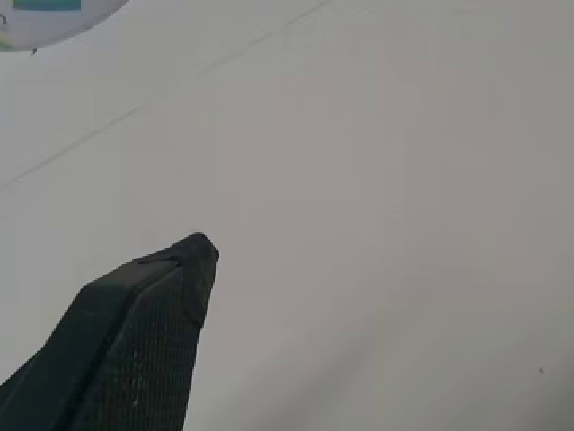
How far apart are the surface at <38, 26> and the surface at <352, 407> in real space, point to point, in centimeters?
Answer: approx. 27.9 cm
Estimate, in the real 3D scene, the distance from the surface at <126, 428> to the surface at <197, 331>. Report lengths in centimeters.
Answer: approx. 2.7 cm
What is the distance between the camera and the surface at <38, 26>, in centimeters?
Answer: approx. 33.7 cm
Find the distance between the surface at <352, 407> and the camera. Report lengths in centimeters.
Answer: approx. 14.3 cm
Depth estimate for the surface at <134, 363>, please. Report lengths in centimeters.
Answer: approx. 7.3 cm
